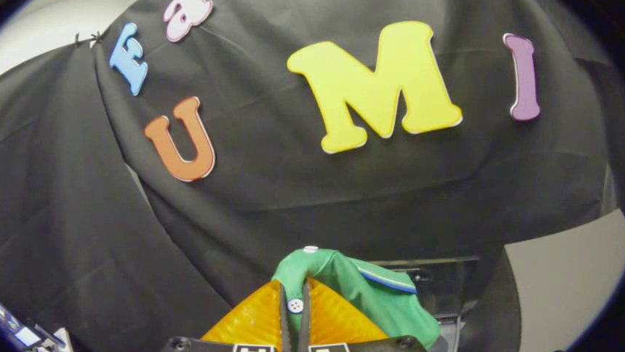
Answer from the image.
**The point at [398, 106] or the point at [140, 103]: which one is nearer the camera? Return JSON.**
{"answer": "point at [398, 106]"}

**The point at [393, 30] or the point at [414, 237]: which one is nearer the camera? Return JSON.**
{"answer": "point at [393, 30]"}

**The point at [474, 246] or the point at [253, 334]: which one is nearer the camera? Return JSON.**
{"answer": "point at [253, 334]"}

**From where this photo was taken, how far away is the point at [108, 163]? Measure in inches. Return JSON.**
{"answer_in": 26.0}

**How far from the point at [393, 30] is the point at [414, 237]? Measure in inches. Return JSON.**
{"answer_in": 25.9}

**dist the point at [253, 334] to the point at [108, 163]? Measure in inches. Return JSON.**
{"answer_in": 38.6}

